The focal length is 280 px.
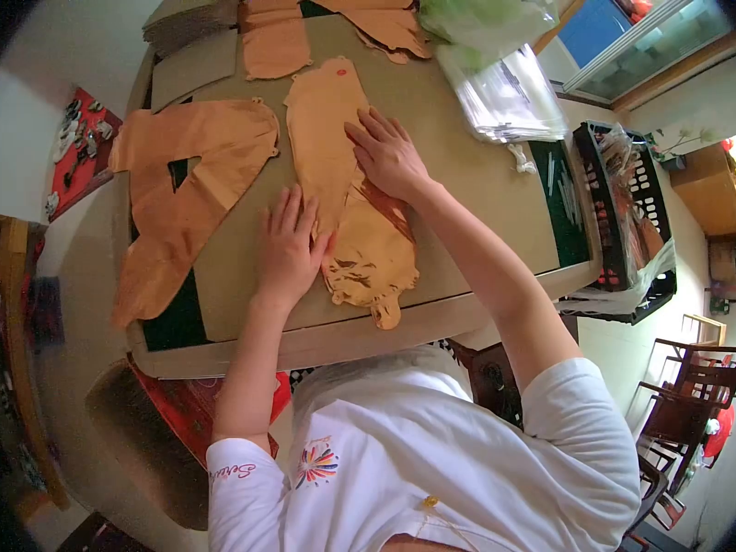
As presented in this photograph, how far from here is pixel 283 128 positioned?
376 mm

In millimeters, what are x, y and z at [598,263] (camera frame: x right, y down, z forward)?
(473, -26, 437)

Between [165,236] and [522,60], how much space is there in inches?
29.94

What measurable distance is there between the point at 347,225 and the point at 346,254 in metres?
0.040

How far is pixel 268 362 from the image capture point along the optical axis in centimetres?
32.5

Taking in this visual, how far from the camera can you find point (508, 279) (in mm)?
291

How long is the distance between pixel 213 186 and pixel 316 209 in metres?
0.165

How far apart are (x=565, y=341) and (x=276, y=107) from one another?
50.9cm

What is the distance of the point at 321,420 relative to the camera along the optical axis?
0.324 metres

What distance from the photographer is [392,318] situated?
0.386m

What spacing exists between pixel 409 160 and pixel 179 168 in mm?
364

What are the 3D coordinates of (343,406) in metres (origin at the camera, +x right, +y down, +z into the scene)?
(-0.032, 0.168, 0.338)

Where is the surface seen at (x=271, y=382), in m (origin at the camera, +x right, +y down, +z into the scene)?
(-0.127, 0.139, 0.337)

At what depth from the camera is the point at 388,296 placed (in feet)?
1.267

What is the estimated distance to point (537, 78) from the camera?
1.328 ft

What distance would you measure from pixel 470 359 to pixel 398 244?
24.37 inches

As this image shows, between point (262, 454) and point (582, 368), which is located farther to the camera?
point (262, 454)

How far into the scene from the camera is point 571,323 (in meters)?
0.776

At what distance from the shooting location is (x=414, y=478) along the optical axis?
0.213 m
